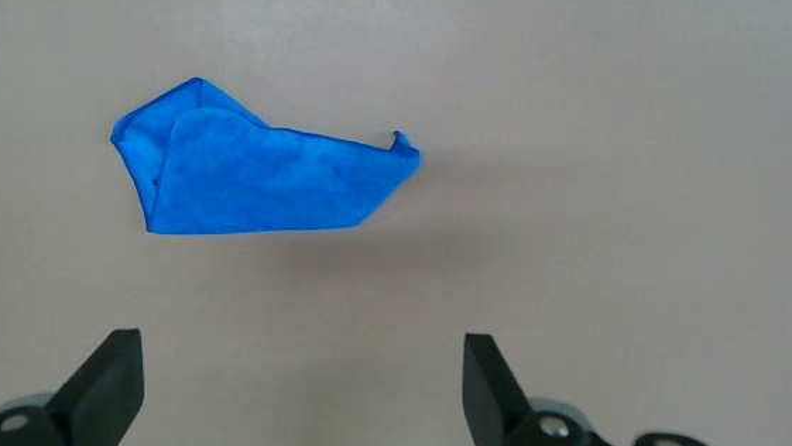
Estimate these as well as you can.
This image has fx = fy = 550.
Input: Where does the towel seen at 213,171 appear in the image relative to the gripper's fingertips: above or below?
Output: The towel seen at 213,171 appears above the gripper's fingertips in the image.
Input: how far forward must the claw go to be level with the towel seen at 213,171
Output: 38 cm ahead.
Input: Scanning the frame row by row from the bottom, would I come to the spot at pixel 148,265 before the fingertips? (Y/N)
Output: N.
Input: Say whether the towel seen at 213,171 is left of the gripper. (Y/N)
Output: Y
